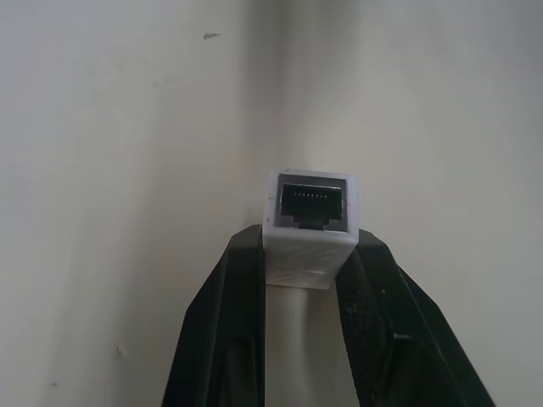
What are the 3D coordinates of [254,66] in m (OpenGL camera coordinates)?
(-0.006, 0.053, -0.126)

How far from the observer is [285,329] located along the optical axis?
92 millimetres

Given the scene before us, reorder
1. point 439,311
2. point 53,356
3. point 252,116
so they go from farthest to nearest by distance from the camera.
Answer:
1. point 252,116
2. point 53,356
3. point 439,311

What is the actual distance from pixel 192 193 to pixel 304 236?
0.047 meters

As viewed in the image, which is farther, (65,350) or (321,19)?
(321,19)

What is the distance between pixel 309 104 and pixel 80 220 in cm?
8.6

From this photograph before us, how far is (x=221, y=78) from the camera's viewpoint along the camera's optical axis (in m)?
0.123

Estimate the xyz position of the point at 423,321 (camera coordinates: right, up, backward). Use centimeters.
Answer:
(2.9, -2.2, -6.2)

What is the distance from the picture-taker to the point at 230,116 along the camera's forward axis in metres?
0.118

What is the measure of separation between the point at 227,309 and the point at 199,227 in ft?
0.144

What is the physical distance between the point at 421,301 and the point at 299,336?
0.125 ft

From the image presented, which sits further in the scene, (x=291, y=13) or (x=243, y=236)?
(x=291, y=13)

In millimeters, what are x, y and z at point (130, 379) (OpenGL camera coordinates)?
(-37, -46, -87)

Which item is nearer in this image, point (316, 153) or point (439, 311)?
point (439, 311)

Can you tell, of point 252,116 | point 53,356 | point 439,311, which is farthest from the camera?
point 252,116

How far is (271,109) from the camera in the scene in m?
0.120

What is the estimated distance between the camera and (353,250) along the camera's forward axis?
0.259 ft

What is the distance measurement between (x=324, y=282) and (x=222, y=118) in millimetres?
66

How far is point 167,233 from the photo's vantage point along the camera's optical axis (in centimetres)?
10.2

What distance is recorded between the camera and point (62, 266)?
9.7cm

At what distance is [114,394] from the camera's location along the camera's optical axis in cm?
8.6

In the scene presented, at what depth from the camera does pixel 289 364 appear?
0.089 metres

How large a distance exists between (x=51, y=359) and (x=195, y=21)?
126 mm
